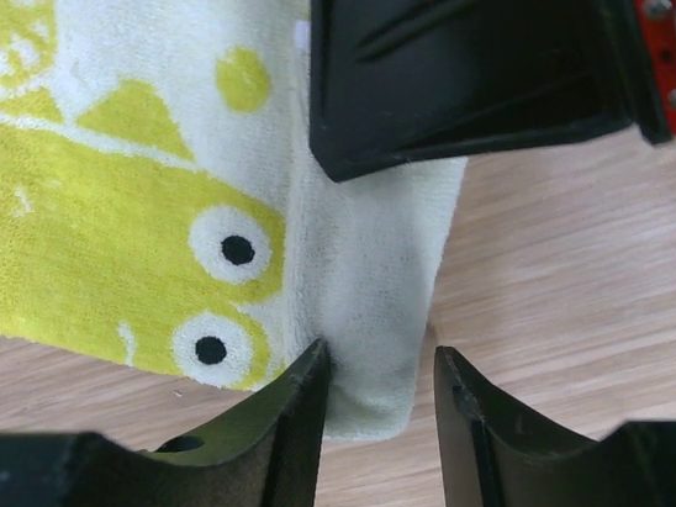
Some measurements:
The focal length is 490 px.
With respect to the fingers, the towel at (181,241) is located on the left.
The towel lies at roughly 14 centimeters from the camera.
